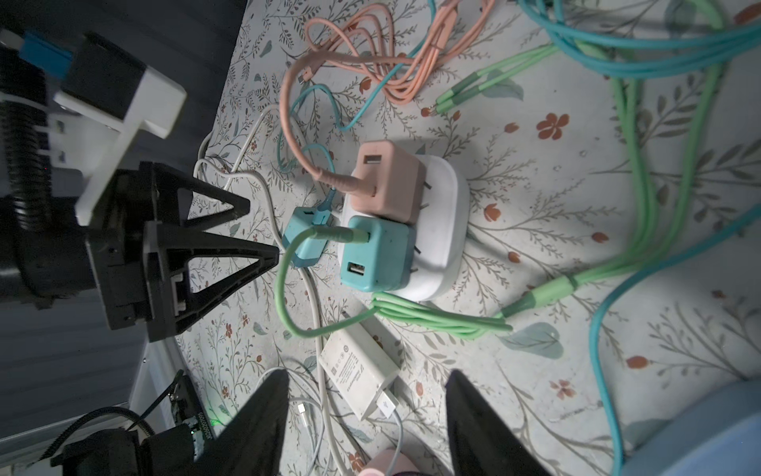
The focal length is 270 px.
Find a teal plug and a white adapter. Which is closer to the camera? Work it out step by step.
Teal plug: pixel (376, 263), depth: about 15.1 cm
White adapter: pixel (360, 369), depth: about 20.8 cm
Depths: 15.1 < 20.8
Closer: teal plug
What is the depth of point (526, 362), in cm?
16.6
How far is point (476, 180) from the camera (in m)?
0.19
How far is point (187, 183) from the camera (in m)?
0.23
